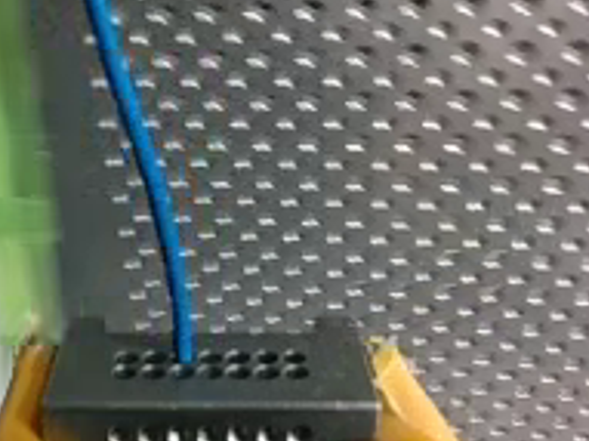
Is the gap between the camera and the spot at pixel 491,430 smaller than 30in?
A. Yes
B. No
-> A
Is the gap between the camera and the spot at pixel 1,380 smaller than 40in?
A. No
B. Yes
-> B
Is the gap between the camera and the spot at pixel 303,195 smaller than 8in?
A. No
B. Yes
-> A
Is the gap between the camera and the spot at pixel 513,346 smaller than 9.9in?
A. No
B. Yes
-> A
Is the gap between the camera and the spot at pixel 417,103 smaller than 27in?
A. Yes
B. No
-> A
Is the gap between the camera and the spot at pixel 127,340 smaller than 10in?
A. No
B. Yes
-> B
